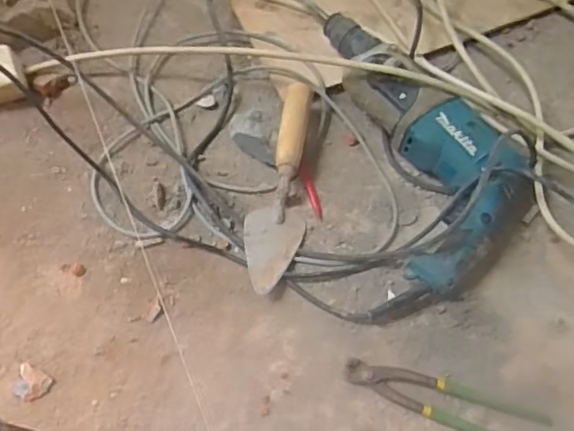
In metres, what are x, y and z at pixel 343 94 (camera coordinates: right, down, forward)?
(0.076, -0.157, 0.779)

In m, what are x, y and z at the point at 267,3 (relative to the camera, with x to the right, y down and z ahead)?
(-0.026, -0.293, 0.834)

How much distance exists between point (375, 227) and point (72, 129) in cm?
41.3

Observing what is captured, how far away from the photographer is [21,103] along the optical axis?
77.3 cm

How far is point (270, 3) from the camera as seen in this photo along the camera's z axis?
835mm

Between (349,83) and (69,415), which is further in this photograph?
(349,83)

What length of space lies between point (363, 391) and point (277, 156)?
295 mm

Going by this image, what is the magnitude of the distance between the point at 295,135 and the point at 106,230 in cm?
26.0

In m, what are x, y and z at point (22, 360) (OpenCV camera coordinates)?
(-0.300, 0.167, 0.635)

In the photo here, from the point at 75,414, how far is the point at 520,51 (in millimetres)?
752

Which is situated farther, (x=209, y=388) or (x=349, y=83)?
(x=349, y=83)

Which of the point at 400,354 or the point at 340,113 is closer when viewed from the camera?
the point at 400,354

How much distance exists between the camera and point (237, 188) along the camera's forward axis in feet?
2.401

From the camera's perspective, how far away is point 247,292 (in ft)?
2.212

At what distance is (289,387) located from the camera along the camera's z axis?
24.30 inches

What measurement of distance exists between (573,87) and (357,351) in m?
0.481

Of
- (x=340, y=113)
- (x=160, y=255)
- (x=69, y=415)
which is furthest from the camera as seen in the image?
(x=340, y=113)

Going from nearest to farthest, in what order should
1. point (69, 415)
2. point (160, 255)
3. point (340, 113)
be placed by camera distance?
point (69, 415) → point (160, 255) → point (340, 113)

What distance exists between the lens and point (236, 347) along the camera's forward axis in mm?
646

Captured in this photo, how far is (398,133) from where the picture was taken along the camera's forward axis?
0.709 metres

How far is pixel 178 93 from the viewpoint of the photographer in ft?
2.571

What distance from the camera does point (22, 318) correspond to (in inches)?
25.97

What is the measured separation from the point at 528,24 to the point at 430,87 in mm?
250
